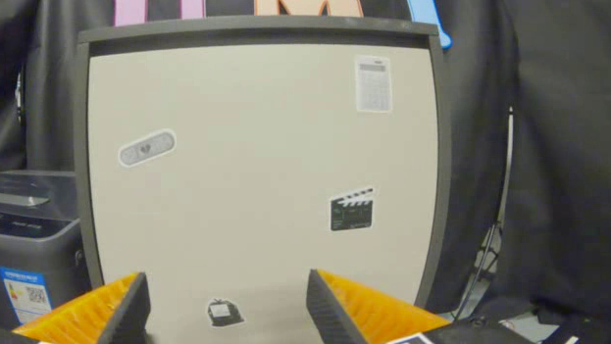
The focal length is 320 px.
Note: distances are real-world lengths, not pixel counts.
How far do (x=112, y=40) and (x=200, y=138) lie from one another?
0.119 metres

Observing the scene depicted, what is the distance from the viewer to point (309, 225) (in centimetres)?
25.7

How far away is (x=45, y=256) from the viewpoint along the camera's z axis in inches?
8.81

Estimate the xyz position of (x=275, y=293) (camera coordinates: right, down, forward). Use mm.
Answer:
(-21, 121, 261)

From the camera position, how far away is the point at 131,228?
0.228 m

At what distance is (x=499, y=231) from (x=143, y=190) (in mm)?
1027

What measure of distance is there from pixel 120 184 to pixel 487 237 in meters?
0.983

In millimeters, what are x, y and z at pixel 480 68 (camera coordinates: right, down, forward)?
(473, -287, 716)

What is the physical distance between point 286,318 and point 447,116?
9.80 inches

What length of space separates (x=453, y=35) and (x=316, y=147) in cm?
67.9

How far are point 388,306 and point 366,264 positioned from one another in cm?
16.4

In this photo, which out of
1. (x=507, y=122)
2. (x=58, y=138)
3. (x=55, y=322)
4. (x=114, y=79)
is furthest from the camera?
(x=507, y=122)

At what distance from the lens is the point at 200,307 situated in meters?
0.250

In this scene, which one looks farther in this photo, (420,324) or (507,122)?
(507,122)

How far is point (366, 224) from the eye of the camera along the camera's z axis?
26.7 centimetres

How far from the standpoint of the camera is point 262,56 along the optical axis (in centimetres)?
22.8

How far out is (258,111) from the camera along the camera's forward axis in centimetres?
23.4

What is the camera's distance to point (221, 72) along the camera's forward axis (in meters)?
0.224

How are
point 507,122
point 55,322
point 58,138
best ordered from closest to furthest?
1. point 55,322
2. point 58,138
3. point 507,122

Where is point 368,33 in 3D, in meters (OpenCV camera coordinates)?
(0.057, -0.126, 0.239)

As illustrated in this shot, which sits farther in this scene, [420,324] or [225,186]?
[225,186]

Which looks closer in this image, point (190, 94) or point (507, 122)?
point (190, 94)

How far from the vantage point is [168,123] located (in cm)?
22.2
